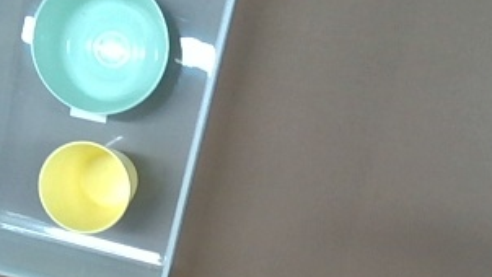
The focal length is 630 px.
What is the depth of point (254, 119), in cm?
59.3
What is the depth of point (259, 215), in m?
0.607
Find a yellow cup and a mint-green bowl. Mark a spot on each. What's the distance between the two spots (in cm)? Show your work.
Yellow cup: at (87, 180), depth: about 55.9 cm
Mint-green bowl: at (101, 48), depth: about 58.8 cm
Gap in the image plane: about 12.6 cm
Depth gap = 58.8 - 55.9 = 2.9 cm
Total distance = sqrt(gap in the image plane^2 + depth gap^2) = sqrt(12.6^2 + 2.9^2) = 12.9 cm
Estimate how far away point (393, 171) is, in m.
0.596
